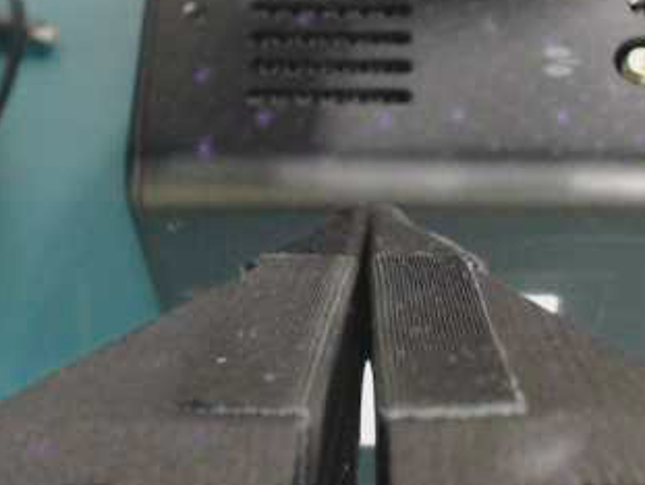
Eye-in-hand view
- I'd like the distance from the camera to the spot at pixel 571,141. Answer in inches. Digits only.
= 8.9
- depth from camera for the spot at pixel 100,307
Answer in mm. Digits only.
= 425
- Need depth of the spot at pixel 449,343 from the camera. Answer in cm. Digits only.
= 10.5
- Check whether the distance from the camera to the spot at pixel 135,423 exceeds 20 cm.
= No
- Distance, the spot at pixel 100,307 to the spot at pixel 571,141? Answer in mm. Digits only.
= 232
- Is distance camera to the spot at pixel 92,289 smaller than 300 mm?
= No
